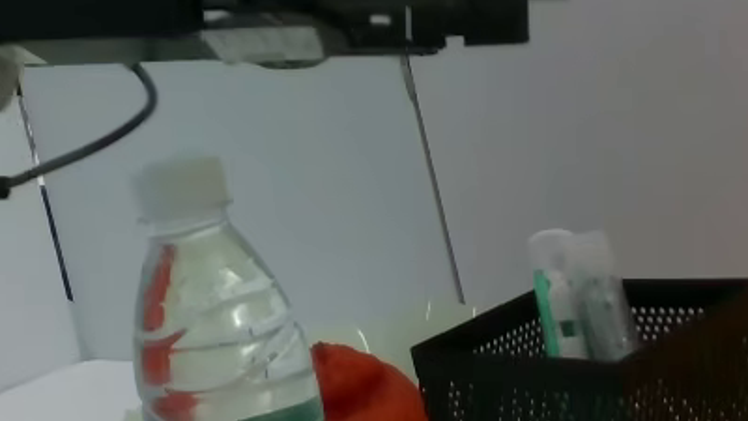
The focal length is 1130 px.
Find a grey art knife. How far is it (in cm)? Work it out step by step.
Pixel: (601, 305)
Endpoints: (575, 304), (623, 289)
Size in pixels = √((623 - 575)² + (304 - 289)²) = 50 px
Real size ≈ 1.5 cm
Depth = focal length × real size / size in pixels = 1130 × 1.5 / 50 = 33.9 cm
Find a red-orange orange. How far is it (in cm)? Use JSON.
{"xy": [373, 406], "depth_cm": 48.2}
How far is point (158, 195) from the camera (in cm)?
36.5
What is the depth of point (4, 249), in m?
0.91
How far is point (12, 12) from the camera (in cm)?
30.0
